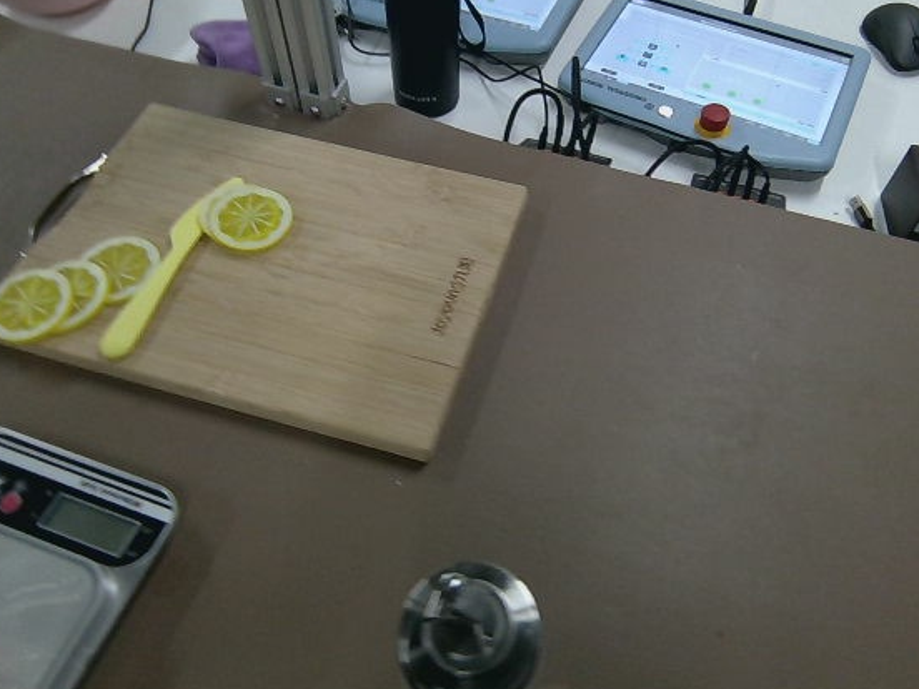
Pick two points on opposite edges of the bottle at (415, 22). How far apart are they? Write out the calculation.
Real size ≈ 6.6 cm
Endpoints: (387, 23), (458, 21)
Size in pixels = √((458 - 387)² + (23 - 21)²) = 71 px
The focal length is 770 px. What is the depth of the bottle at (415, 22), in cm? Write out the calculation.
Distance from the camera = focal length × real size / size in pixels = 770 × 6.6 / 71 = 71.6 cm
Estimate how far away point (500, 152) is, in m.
0.627
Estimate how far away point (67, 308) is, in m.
0.500
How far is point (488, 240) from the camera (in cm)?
56.4
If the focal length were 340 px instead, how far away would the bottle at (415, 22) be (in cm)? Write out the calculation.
Distance from the camera = focal length × real size / size in pixels = 340 × 6.6 / 71 = 31.6 cm
